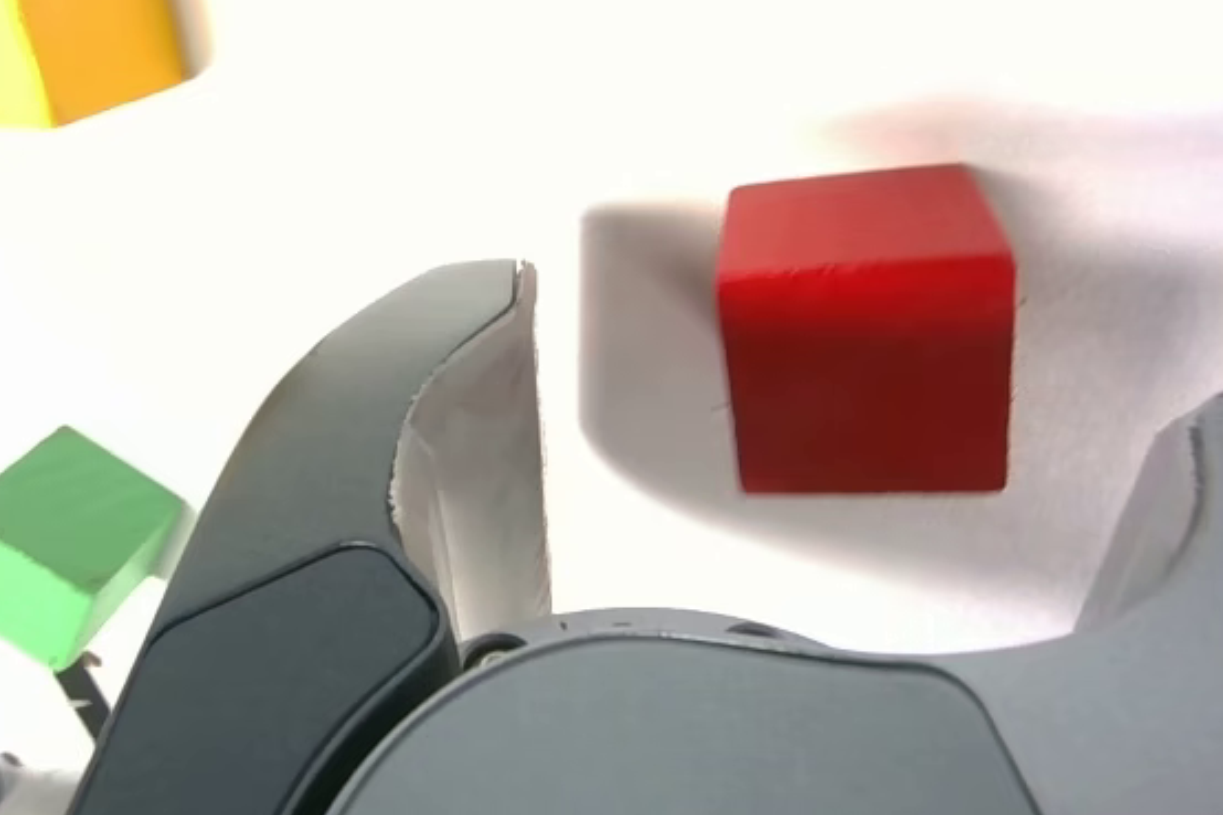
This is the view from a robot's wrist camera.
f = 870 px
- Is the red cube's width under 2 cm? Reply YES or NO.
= NO
